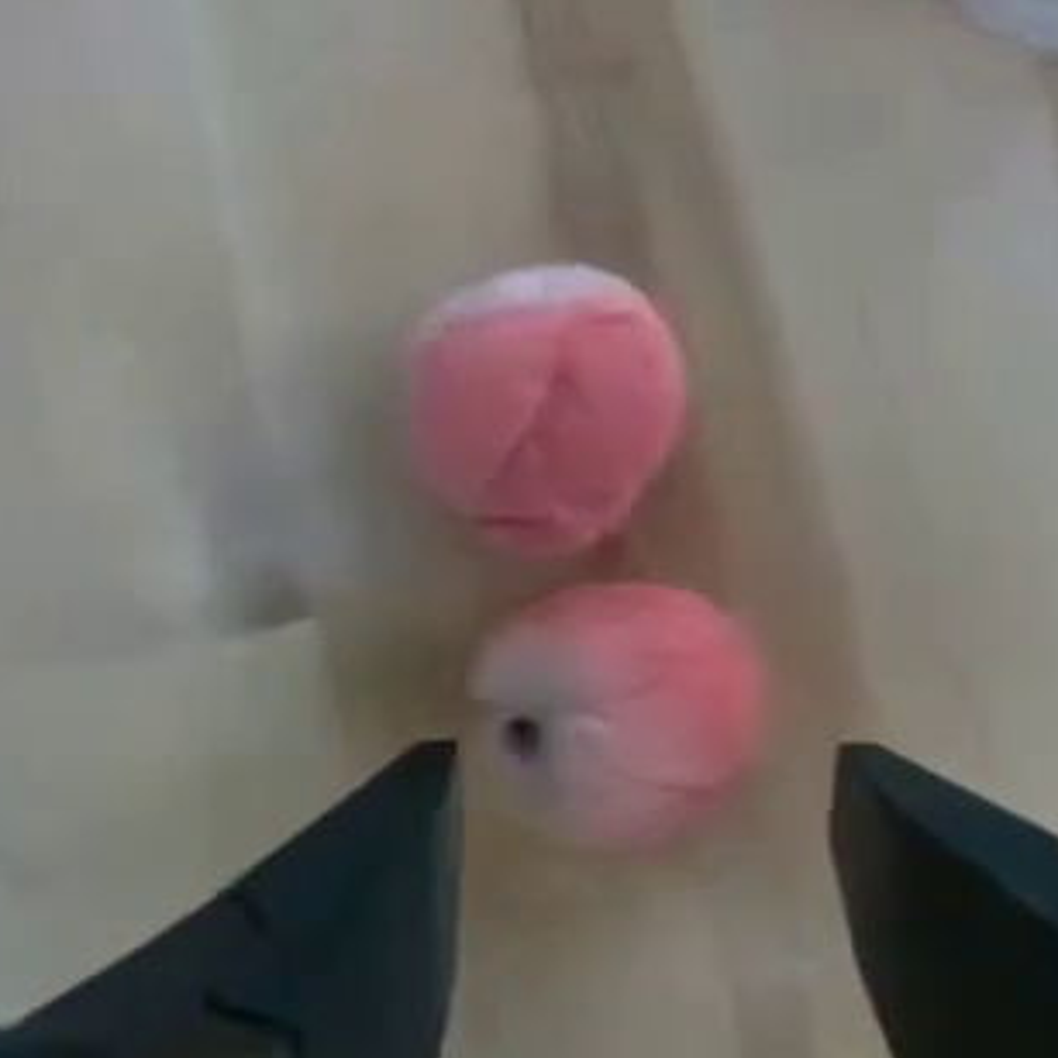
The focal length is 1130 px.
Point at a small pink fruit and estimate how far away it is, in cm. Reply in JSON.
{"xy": [618, 677], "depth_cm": 10.8}
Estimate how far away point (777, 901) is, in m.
0.126
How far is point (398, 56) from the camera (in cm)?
11.4
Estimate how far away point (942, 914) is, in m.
0.084
